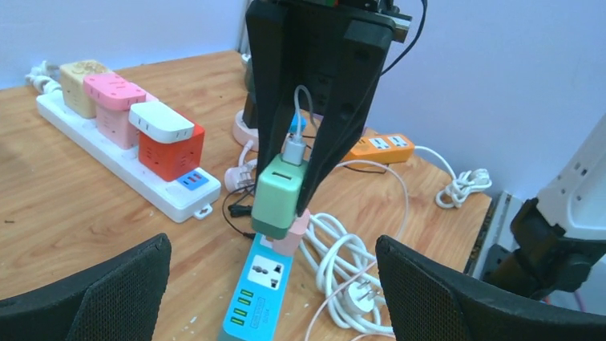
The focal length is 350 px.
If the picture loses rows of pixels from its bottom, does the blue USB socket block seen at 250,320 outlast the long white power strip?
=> No
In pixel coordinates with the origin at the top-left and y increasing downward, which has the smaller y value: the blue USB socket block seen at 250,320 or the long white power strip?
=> The long white power strip
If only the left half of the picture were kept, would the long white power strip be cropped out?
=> No
